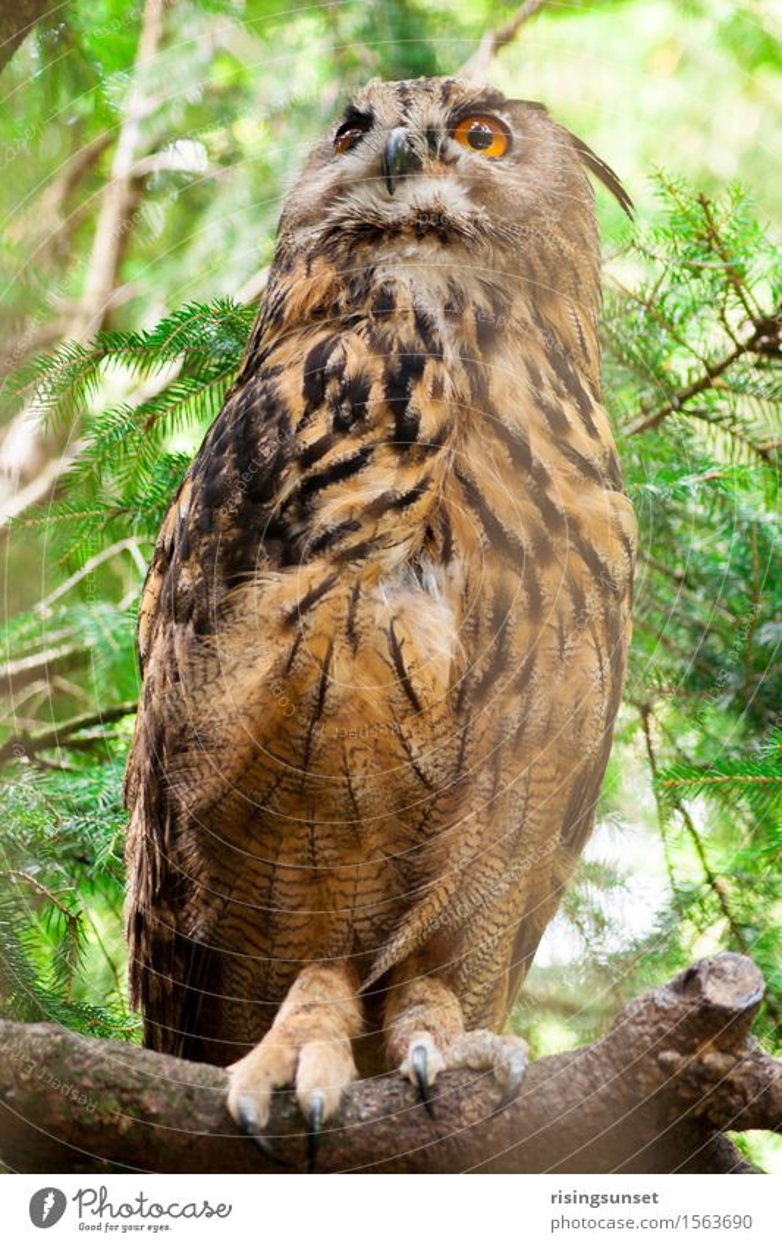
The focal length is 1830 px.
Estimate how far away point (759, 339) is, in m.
0.95
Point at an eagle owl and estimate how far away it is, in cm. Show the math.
Position in the image: (383, 615)
Endpoints: (266, 1144), (479, 87)
Size in the image = sqrt((479 - 266)**2 + (1144 - 87)**2) = 1078 px
Actual size ~ 56.0 cm
Depth = focal length * actual size / size in the image = 1830 * 56.0 / 1078 = 95.1 cm
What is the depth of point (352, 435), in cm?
93.3
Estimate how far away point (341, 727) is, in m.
0.90
